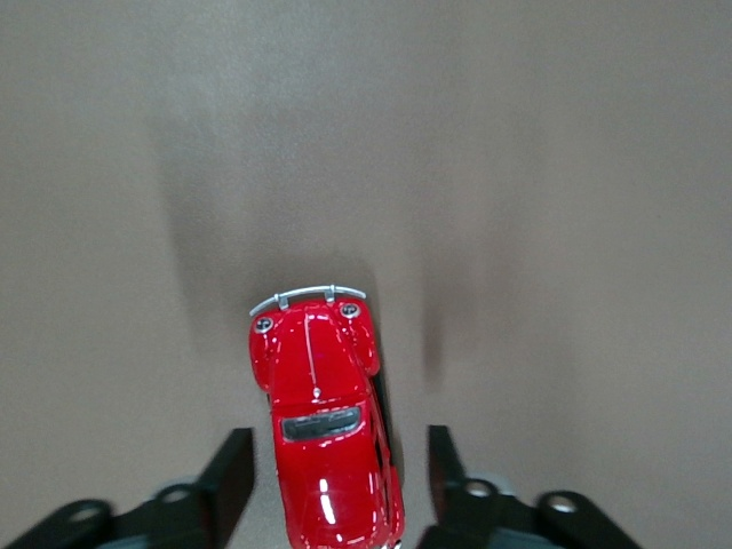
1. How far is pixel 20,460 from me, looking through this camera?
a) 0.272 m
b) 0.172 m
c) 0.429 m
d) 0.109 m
b
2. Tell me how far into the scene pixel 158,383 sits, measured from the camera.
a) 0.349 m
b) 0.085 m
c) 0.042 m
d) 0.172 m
d
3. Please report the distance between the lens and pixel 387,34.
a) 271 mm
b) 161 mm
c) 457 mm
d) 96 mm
b
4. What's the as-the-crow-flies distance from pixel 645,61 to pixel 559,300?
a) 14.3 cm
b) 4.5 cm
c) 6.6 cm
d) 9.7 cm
d
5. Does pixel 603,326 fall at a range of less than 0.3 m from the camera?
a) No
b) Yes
b
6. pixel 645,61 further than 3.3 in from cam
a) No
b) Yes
b
